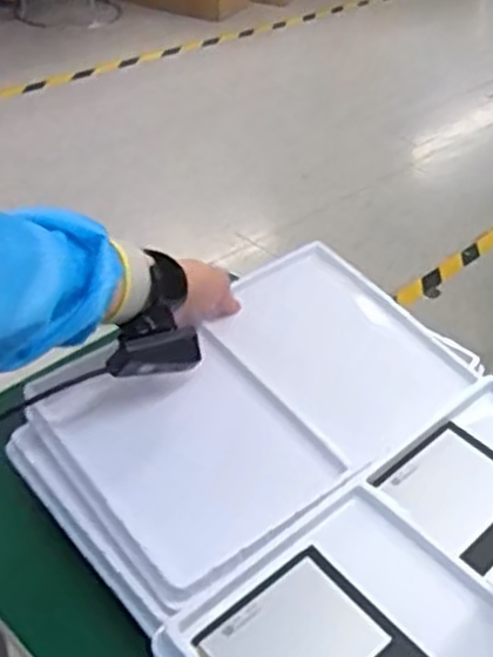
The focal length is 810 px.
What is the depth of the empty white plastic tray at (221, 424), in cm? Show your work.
Edge pixels: (68, 536), (393, 300)
Physical span: about 33.9 cm
Span in the image = sqrt((393 - 68)^2 + (536 - 300)^2) = 402 px
Distance from the camera = focal length * physical span / span in the image = 810 * 33.9 / 402 = 68.3 cm
